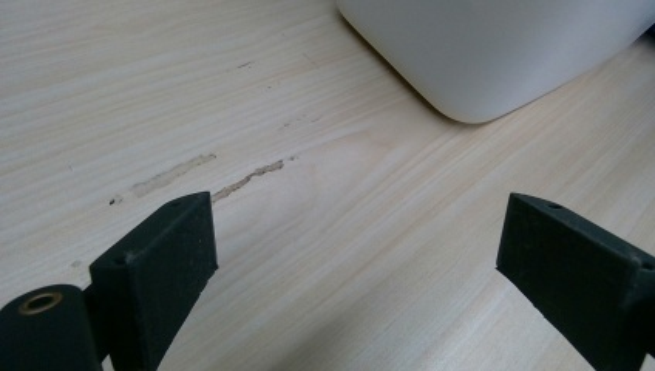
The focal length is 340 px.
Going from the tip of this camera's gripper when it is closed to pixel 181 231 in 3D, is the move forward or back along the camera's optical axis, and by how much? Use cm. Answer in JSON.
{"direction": "back", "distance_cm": 3.7}

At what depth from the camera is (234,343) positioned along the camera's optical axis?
0.142 m

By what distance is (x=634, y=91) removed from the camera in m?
0.294

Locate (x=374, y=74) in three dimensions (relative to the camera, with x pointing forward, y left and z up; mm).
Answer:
(247, -35, 82)

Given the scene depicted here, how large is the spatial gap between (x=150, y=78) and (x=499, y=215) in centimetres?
23.1

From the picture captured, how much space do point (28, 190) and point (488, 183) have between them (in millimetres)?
252

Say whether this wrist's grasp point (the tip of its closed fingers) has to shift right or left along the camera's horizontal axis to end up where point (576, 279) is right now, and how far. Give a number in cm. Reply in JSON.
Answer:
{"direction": "right", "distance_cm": 4.5}

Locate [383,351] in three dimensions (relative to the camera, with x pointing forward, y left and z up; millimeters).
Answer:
(150, -25, -74)

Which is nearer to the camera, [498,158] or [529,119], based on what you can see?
[498,158]

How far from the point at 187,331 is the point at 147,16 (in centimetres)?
22.1

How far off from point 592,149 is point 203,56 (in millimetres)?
287

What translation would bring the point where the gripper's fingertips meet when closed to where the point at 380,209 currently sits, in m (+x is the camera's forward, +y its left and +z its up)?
(0.075, -0.020, -0.006)

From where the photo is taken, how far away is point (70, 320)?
5.4cm

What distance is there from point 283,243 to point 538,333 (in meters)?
0.134

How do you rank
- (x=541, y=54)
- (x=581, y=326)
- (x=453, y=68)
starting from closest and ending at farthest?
(x=581, y=326)
(x=541, y=54)
(x=453, y=68)

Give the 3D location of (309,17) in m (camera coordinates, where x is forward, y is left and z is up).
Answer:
(0.271, 0.015, 0.136)

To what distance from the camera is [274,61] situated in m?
0.237

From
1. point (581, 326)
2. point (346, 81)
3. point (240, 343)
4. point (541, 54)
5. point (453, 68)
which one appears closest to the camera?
point (581, 326)

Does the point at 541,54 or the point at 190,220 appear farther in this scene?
the point at 541,54

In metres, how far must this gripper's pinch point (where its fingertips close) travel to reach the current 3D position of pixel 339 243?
0.064

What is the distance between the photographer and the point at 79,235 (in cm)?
15.5

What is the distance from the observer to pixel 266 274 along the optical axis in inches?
6.27

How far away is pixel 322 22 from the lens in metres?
0.270

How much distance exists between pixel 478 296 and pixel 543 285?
97mm

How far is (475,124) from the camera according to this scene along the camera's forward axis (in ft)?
0.780

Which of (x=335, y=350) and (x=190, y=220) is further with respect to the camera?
(x=335, y=350)

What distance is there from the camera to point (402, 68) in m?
0.241
